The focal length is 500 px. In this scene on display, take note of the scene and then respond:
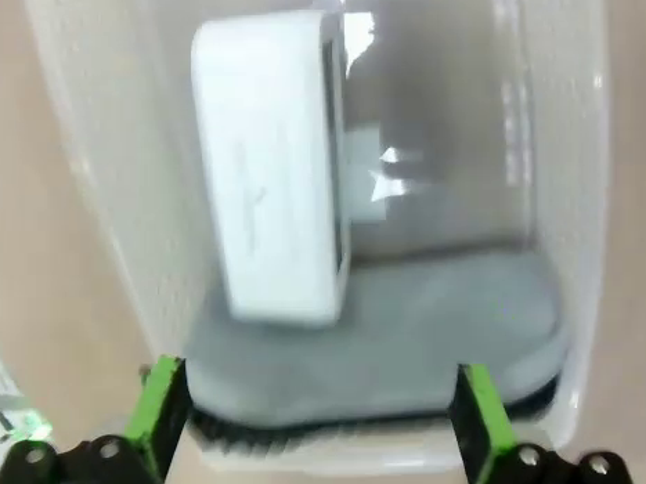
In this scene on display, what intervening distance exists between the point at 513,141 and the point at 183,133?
0.587 feet

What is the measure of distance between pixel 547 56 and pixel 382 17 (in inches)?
3.22

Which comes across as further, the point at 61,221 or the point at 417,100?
the point at 61,221

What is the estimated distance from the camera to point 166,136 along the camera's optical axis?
276 millimetres

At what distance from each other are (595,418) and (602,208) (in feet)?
0.535

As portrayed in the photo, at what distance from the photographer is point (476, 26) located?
0.709 ft

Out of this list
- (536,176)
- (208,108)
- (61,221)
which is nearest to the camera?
(208,108)

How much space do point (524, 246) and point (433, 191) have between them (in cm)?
6.0

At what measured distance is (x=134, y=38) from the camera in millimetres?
251

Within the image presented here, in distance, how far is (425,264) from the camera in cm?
25.2

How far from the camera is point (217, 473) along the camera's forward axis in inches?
15.86

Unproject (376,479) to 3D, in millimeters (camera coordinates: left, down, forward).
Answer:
(-44, 184, 362)

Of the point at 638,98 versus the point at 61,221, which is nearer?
the point at 638,98

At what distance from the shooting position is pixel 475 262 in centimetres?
24.5

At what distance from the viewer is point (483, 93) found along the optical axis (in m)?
0.230

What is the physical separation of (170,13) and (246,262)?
0.142m

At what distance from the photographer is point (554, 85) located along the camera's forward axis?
220 mm

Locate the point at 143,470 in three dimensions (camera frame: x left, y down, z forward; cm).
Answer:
(3.5, 4.6, 8.8)

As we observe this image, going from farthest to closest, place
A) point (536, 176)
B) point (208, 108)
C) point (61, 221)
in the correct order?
1. point (61, 221)
2. point (536, 176)
3. point (208, 108)

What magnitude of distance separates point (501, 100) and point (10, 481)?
0.242 metres

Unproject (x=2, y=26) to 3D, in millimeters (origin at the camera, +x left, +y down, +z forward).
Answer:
(207, -140, 260)

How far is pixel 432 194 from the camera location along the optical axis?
0.260 meters

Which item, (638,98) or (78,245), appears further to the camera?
(78,245)
